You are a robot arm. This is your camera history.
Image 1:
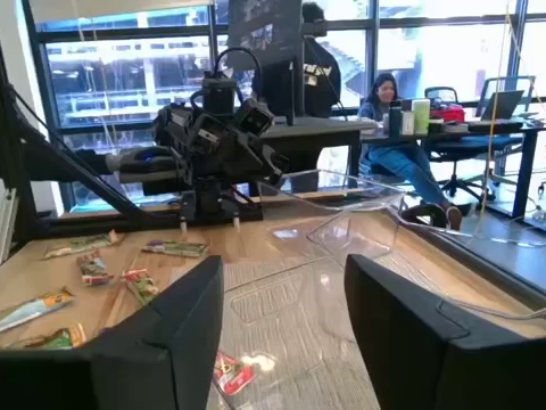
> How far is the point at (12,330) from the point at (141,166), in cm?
59.6 cm.
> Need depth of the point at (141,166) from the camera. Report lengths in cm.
95.2 cm.
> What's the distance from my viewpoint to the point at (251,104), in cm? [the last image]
59.1 cm.
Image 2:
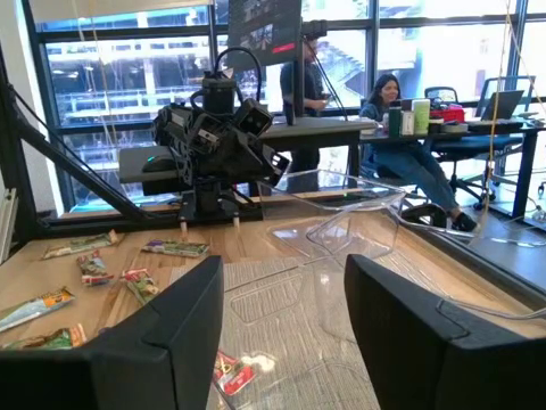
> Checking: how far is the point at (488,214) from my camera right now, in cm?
317.6 cm.
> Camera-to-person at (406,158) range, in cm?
281.8 cm.
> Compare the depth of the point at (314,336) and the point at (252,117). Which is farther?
The point at (252,117).
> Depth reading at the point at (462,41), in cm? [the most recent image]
362.5 cm.
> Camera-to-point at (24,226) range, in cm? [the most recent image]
68.2 cm.
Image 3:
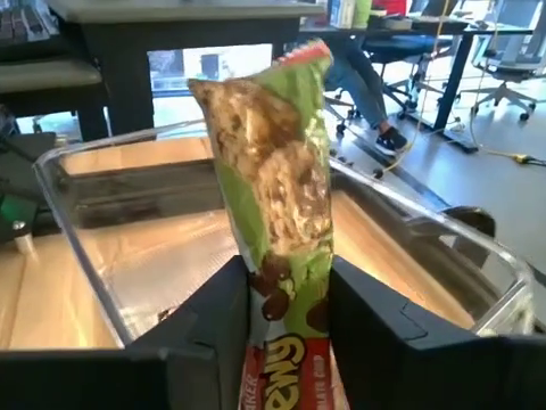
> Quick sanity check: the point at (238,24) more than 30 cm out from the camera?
Yes.
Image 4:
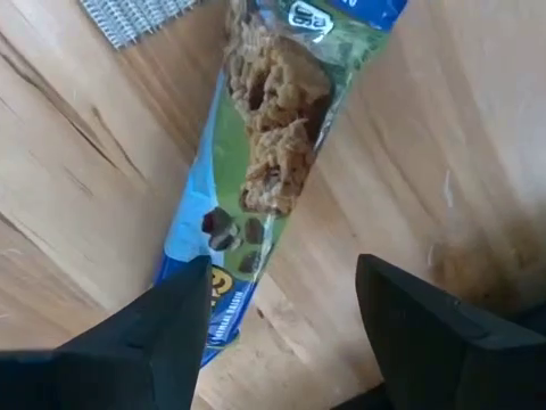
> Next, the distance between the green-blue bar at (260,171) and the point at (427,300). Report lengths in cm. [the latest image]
4.8 cm.
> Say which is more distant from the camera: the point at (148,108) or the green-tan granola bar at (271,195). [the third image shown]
The point at (148,108).
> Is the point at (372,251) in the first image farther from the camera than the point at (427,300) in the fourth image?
Yes.
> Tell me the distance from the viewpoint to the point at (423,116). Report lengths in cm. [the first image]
241.2 cm.
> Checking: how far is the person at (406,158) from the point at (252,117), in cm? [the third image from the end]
244.8 cm.
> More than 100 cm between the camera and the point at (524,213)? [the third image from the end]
Yes.
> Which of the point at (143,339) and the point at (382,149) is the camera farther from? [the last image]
The point at (382,149).
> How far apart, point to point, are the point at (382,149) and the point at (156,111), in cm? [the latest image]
6.8 cm.
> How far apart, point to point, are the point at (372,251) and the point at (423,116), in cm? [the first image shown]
208.1 cm.
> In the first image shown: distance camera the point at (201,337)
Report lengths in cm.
7.8 cm.
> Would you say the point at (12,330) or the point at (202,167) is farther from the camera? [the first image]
The point at (202,167).
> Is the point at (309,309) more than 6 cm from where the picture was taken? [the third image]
Yes.
